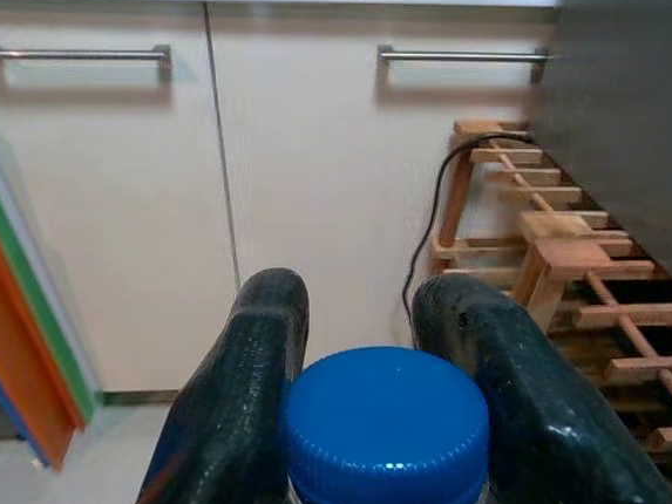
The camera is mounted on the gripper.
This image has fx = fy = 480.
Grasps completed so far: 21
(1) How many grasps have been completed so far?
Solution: 21 grasps
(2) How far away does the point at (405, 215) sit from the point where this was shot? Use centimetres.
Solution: 68.9cm
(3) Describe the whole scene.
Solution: Two shiny black gripper fingers reach forward from the bottom of the view, with a ridged blue cap between them. Behind them are white cabinet doors with metal bar handles. A wooden slatted rack with a dark cable draped over it stands on the right, and orange and green panels are visible at the left edge.
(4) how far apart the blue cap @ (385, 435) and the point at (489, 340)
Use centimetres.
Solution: 2.2cm
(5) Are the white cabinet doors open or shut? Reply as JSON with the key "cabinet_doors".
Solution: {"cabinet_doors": "shut"}
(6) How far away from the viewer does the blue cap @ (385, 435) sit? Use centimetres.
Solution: 6.0cm
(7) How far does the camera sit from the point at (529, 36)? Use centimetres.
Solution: 54.1cm
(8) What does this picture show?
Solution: A gripper's two dark fingers are around something with a round blue cap, in front of white cabinets and a wooden slatted rack.
